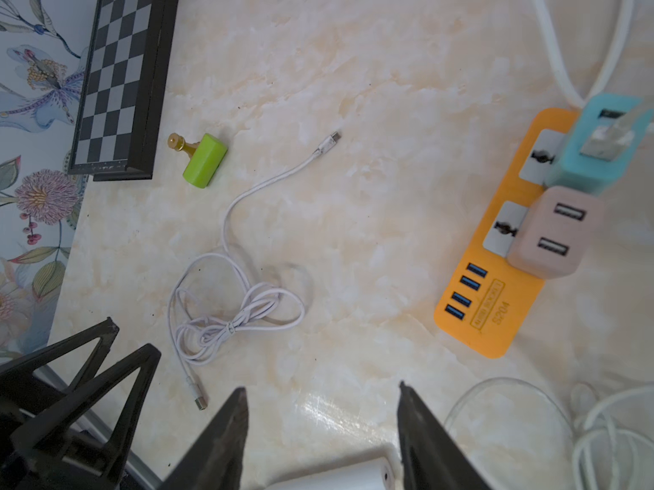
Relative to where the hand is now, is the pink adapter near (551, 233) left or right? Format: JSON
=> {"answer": "right"}
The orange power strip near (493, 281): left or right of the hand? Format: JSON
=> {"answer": "right"}
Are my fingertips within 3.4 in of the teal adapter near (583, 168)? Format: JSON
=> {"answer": false}
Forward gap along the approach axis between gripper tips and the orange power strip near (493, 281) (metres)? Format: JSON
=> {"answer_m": 0.101}
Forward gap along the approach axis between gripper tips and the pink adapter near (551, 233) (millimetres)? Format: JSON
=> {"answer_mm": 74}
